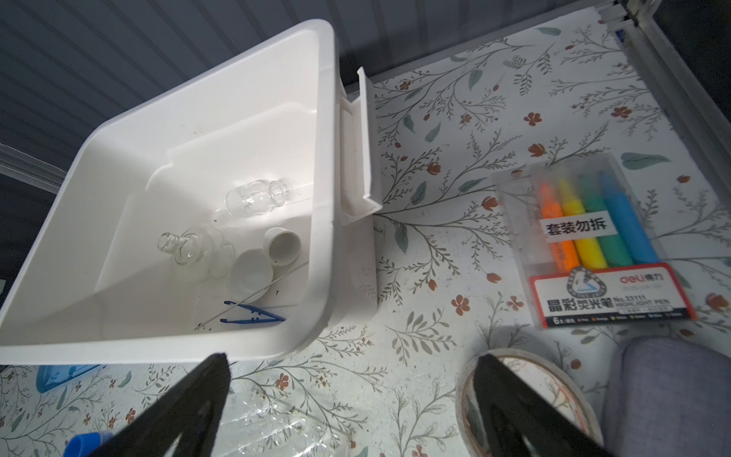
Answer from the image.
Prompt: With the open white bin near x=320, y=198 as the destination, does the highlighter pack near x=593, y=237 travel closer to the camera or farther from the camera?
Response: closer

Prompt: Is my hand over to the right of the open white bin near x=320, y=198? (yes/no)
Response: yes

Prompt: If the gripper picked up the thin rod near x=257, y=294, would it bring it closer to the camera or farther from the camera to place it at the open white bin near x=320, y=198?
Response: closer

